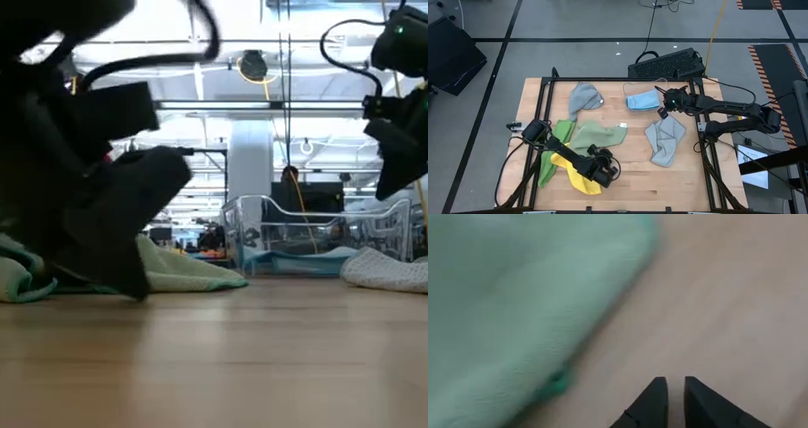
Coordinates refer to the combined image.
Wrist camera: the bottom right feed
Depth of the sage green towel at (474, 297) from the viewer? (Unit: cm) Estimated at 14.2 cm.
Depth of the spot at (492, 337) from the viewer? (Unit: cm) Estimated at 13.1 cm.
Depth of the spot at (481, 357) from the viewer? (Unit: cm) Estimated at 12.7 cm.
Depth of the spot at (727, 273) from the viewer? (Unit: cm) Estimated at 12.8 cm.
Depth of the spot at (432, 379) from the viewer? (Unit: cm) Estimated at 12.7 cm.
